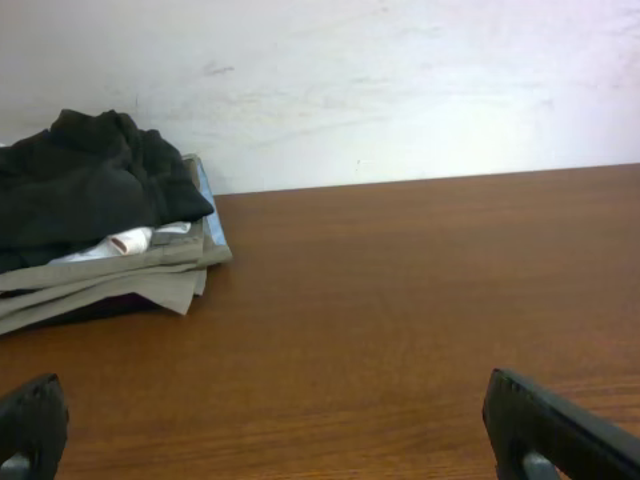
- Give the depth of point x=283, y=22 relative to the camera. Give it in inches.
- The camera is 20.7 inches from point x=283, y=22.
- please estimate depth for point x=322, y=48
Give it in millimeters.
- Its depth is about 548 millimeters.
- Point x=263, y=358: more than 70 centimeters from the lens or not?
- No
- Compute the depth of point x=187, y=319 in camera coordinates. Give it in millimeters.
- Point x=187, y=319 sits about 380 millimeters away.
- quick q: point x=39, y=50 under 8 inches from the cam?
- No
